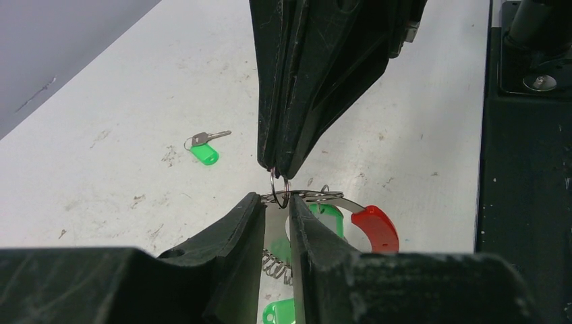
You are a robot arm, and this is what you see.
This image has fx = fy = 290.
The left/right displacement of the bare silver key relative to the tool tip is 10.8 cm left.
Looking through the camera, the bare silver key is about 39.0 cm away.
